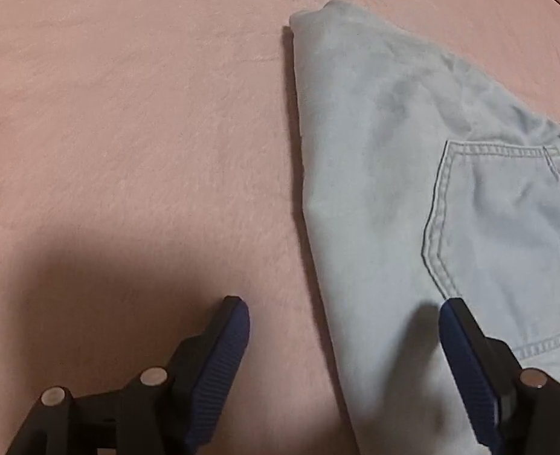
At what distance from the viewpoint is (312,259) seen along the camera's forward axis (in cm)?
11.8

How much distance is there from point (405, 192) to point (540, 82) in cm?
24.5

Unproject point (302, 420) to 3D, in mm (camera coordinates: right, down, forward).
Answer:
(4, 56, 97)

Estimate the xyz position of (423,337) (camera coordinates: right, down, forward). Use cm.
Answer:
(4.3, 3.5, 10.5)

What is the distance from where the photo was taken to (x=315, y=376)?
10.3 centimetres

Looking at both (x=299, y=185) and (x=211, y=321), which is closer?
(x=211, y=321)

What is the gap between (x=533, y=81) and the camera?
0.23 metres

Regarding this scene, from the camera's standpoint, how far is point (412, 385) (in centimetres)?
9.9

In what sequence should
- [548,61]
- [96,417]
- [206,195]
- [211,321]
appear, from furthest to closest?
[548,61] → [206,195] → [211,321] → [96,417]

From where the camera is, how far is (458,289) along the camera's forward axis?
11.3 centimetres

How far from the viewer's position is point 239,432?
0.297ft

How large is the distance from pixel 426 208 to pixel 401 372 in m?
0.06

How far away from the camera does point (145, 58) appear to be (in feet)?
0.41

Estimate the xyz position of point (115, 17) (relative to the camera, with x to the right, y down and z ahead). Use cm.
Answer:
(-7.4, -8.5, 12.6)

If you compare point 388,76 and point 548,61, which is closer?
point 388,76

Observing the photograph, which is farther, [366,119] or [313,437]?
[366,119]

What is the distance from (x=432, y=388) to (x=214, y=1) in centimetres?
17.9

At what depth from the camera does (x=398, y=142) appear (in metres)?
0.12

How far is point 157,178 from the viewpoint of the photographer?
4.34 inches

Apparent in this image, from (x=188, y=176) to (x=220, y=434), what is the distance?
3.01 inches

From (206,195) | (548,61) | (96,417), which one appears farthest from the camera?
(548,61)

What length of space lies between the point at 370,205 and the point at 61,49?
0.13 metres

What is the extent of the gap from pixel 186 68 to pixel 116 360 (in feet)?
0.34
